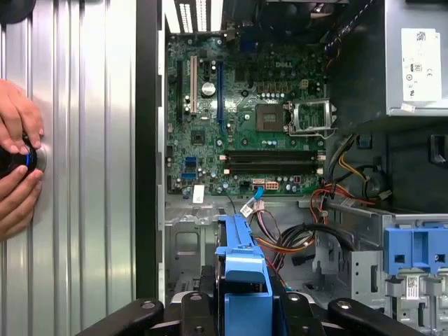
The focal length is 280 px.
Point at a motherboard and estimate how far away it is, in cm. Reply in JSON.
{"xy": [246, 106], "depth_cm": 42.5}
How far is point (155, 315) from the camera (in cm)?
9.9
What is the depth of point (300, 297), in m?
0.111
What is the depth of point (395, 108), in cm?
29.1
